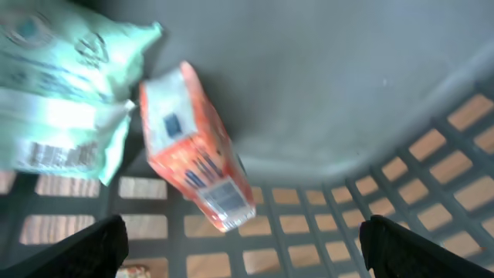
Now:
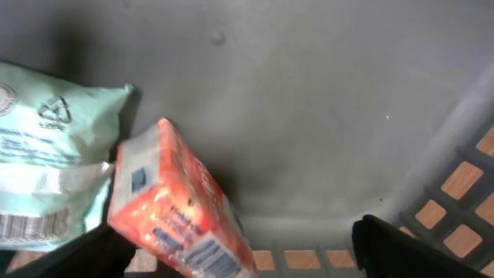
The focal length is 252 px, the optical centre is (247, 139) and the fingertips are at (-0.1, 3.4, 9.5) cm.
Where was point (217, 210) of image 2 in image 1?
[230, 153]
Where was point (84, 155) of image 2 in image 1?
[115, 94]
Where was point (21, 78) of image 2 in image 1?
[54, 8]
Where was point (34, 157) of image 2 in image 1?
[70, 92]
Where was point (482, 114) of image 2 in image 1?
[462, 91]
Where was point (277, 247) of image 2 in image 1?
[266, 185]
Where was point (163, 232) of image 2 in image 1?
[193, 174]
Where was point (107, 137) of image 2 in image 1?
[134, 76]
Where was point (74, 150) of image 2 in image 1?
[108, 89]
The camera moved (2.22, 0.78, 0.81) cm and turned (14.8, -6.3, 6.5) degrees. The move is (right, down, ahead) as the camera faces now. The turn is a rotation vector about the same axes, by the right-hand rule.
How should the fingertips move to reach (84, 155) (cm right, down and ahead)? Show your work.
Same point in image 1: (115, 94)
Lens distortion: small
Without the rotation = (115, 94) rotated by (-14.8, 6.3, -6.5) degrees = (149, 173)
Shift in x = 149 - 84 = 65 px
Pixels from centre = 149 - 247 = -98 px
Depth = (focal length * move right - pixels from centre * move ahead) / shift = (252 * 2.22 - (-98) * 0.81) / 65 = (559.44 - (-79.38)) / 65 = 638.82 / 65 = 9.8 cm
Right of the camera = (x - centre x) * depth / focal length = (84 - 247) * 9.8 / 252 = -6.3 cm
Down from the camera = (y - centre y) * depth / focal length = (155 - 139) * 9.8 / 252 = 0.6 cm
Offset = (right, down, depth) - fingertips = (-6.3, 0.6, 9.8) - (-0.1, 3.4, 9.5) = (-6.2, -2.8, 0.3) cm
Between the fingers? no
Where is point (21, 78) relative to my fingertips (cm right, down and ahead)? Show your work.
Same point in image 1: (54, 8)
Lens distortion: small
Without the rotation = (54, 8) rotated by (-14.8, 6.3, -6.5) degrees = (99, 106)
Shift in x = 99 - 21 = 78 px
Pixels from centre = 99 - 247 = -148 px
Depth = (focal length * move right - pixels from centre * move ahead) / shift = (252 * 2.22 - (-148) * 0.81) / 78 = (559.44 - (-119.88)) / 78 = 679.32 / 78 = 8.7 cm
Right of the camera: about -8.0 cm
Down from the camera: about -2.2 cm
Offset = (right, down, depth) - fingertips = (-8.0, -2.2, 8.7) - (-0.1, 3.4, 9.5) = (-7.9, -5.6, -0.8) cm
Between the fingers? no
